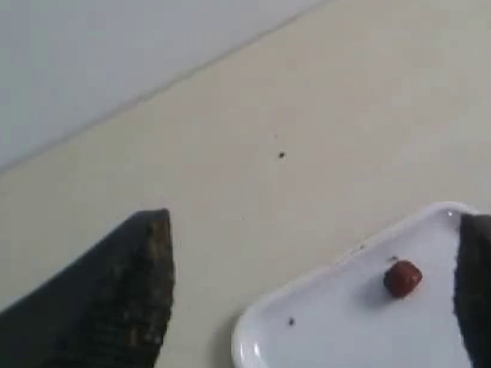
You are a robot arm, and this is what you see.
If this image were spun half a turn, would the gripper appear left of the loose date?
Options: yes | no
no
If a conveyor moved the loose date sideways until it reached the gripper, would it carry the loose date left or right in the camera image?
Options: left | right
left
